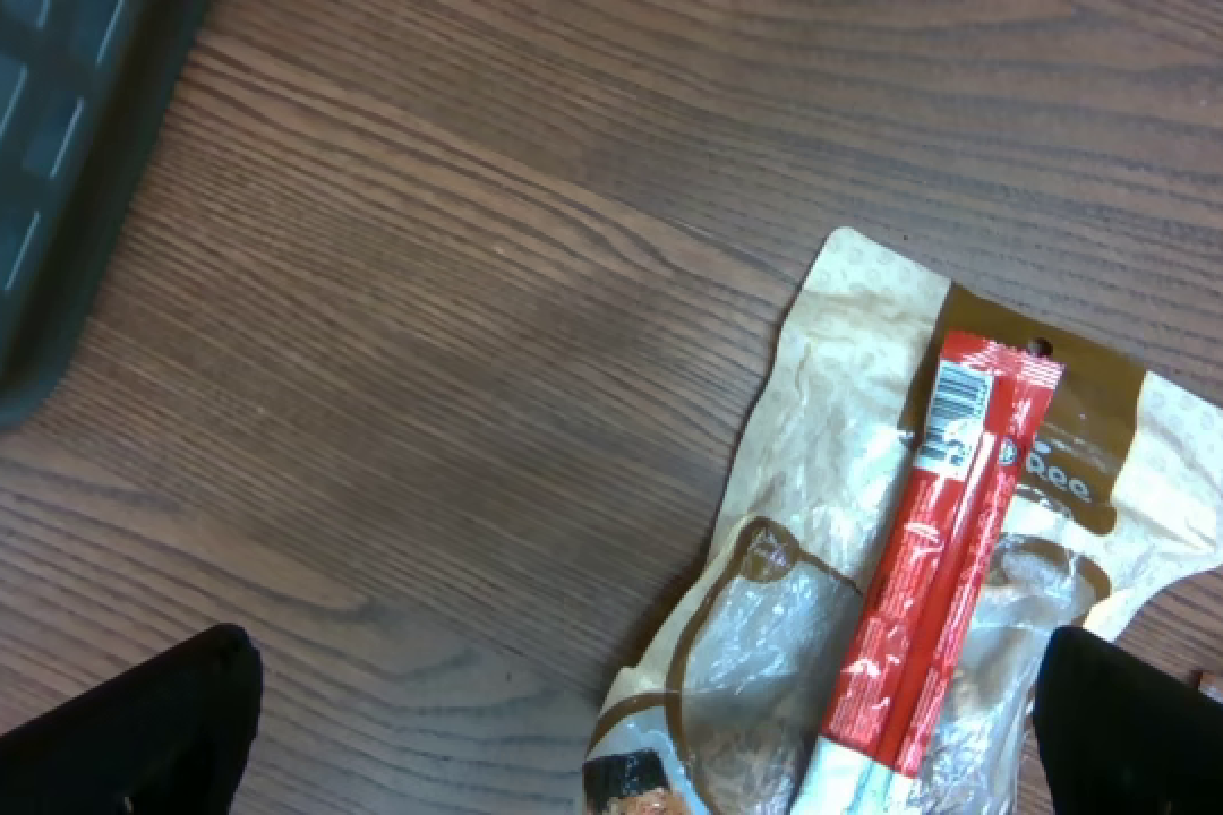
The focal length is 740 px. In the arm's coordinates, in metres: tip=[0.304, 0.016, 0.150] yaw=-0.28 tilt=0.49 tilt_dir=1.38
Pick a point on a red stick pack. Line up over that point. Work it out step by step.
Red stick pack: pixel (995, 383)
Going straight down, the gripper lands at: (655, 524)
Offset right in the image ~ 0.099 m
Offset up in the image ~ 0.047 m
Image right, in the arm's axes = (cos(yaw), sin(yaw)) = (cos(-0.28), sin(-0.28)) = (0.961, -0.276)
Image up, in the arm's axes = (-sin(yaw), cos(yaw)) = (0.276, 0.961)
Move = offset right * image right + offset up * image up = 0.099 * (0.961, -0.276) + 0.047 * (0.276, 0.961) = (0.108, 0.018) m
Goal = tip + move = (0.304, 0.016) + (0.108, 0.018) = (0.412, 0.034) m
Length of the move = sqrt(0.108**2 + 0.018**2) = 0.109 m
Lined up already (within 0.02 m)? 0.109 >= 0.02, so no
